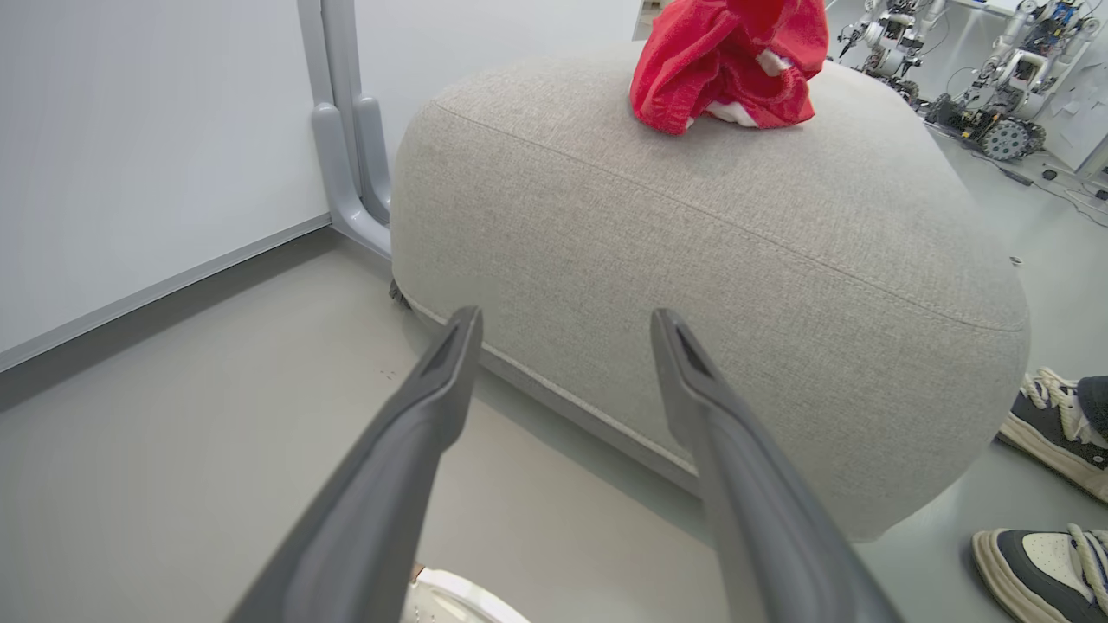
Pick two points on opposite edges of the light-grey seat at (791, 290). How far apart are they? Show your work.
Real size ≈ 49.9 cm
Edges: (449, 88), (1004, 417)
Size in the image = √((1004 − 449)² + (417 − 88)²) = 645 px
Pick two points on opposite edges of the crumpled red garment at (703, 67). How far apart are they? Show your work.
Real size ≈ 15.8 cm
Edges: (635, 67), (822, 67)
Size in the image = 822 − 635 = 187 px
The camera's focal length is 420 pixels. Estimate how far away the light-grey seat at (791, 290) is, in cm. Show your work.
Distance from the camera = focal length × real size ÷ size in the image = 420 × 49.9 ÷ 645 = 32.5 cm
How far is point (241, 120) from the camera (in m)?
0.48
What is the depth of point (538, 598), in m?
0.38
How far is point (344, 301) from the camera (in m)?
0.61
